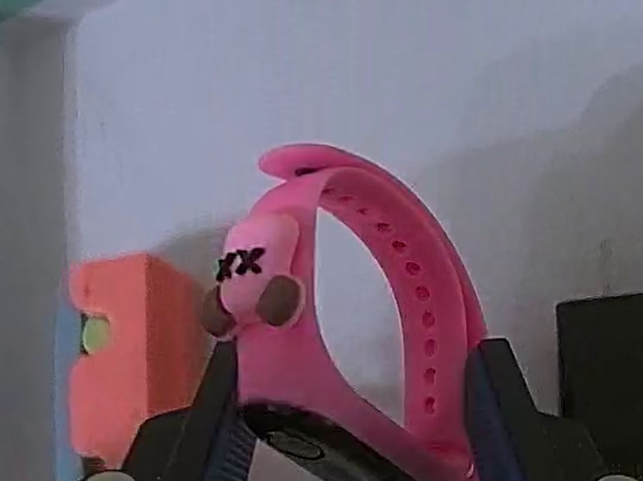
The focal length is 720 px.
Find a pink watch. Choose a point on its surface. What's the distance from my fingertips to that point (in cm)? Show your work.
Where the fingertips would meet: pixel (361, 364), depth ≈ 12.9 cm
Pink watch: pixel (299, 405), depth ≈ 9.8 cm
Ahead = object depth - fingertip depth = 9.8 - 12.9 = -3.1 cm
Right of the fingertips ≈ -0.9 cm
Down from the fingertips ≈ -0.3 cm
Total distance = √(ahead² + right² + down²) = √((-3.1)² + (-0.9)² + (-0.3)²) = 3.2 cm
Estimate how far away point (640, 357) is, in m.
0.13
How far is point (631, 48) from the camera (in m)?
0.19
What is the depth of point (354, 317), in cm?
17.8
